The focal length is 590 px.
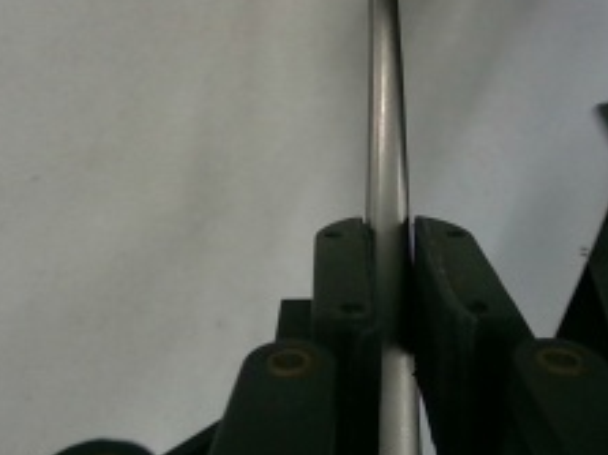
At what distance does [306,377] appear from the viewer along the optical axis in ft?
0.213

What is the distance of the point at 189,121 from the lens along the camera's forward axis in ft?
0.500

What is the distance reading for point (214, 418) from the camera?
0.151 m

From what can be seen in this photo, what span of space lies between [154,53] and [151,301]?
2.45 inches

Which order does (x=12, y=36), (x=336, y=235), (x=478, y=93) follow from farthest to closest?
1. (x=478, y=93)
2. (x=12, y=36)
3. (x=336, y=235)

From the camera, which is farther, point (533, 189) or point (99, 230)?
point (533, 189)

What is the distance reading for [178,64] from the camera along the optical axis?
152 mm

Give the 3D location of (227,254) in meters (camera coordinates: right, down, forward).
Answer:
(-0.019, 0.007, 0.153)

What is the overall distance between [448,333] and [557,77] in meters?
0.127

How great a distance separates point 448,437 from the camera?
0.243ft

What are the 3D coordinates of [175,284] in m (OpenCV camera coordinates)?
(-0.032, 0.014, 0.150)

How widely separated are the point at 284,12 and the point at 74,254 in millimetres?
82

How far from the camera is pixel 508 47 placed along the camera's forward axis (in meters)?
0.169

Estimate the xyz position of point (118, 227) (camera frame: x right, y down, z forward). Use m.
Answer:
(-0.045, 0.000, 0.149)

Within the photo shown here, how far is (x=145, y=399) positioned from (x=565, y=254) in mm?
123

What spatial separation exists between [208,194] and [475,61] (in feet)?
0.277

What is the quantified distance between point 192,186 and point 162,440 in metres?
0.063

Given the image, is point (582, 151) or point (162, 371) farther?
point (582, 151)

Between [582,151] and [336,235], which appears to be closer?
[336,235]

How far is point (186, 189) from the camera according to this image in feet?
0.498

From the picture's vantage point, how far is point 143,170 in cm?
15.0

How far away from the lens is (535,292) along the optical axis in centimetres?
16.8

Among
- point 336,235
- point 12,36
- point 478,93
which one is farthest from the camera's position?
point 478,93
